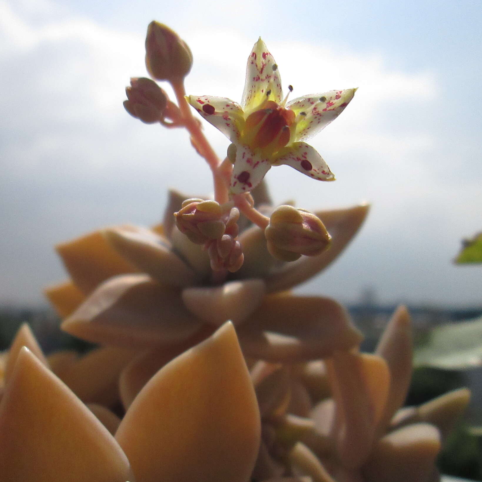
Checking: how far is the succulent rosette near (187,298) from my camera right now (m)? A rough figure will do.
0.11 meters
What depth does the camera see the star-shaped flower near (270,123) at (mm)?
81 millimeters
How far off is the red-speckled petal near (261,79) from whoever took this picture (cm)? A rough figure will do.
8 centimeters
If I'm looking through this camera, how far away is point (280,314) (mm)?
116 millimeters
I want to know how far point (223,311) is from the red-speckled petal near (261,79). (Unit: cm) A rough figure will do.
3 centimeters
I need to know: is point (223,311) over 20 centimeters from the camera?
nope
